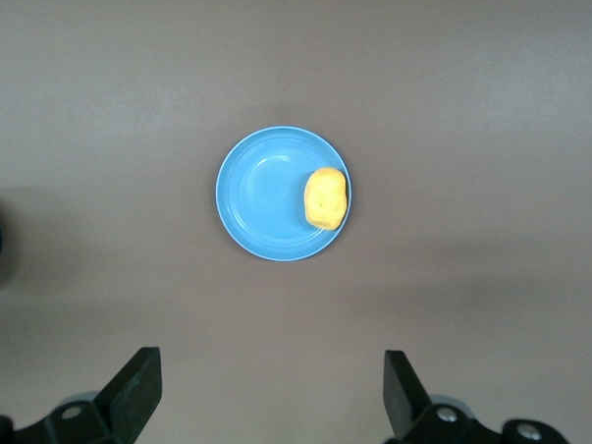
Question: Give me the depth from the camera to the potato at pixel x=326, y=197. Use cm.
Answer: 53.1

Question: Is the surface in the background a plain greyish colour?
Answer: Yes, it is

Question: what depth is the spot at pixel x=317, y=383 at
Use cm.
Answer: 63.2

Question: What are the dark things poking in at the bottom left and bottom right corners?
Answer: The robot's gripper fingers

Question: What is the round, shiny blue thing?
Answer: A plate

